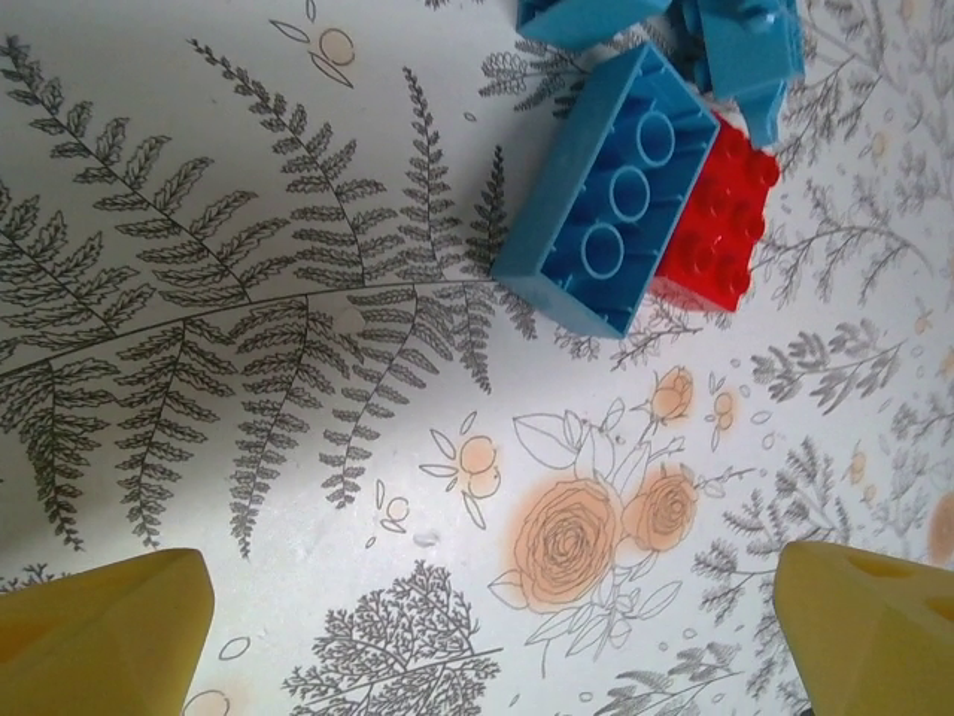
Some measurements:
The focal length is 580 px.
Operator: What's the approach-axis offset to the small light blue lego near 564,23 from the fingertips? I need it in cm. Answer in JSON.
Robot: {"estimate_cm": 9.0}
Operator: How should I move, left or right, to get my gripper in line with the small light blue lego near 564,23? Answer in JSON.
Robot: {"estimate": "right"}
